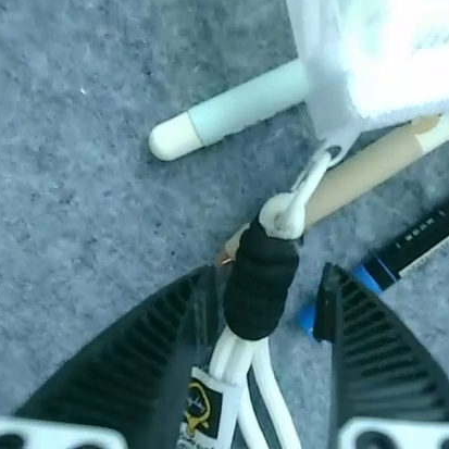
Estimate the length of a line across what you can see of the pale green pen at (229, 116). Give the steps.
Actual size ≈ 1.2 cm
Edge pixels: (219, 93), (237, 132)
Apparent size = sqrt((237 - 219)^2 + (132 - 93)^2) = 43 px
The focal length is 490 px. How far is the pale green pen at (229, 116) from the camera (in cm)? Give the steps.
Depth = focal length * actual size / apparent size = 490 * 1.2 / 43 = 13.7 cm
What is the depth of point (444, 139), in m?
0.138
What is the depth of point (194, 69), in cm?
14.7
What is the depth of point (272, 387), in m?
0.148
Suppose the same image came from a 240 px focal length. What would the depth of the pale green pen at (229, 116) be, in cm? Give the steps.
Depth = focal length * actual size / apparent size = 240 * 1.2 / 43 = 6.7 cm
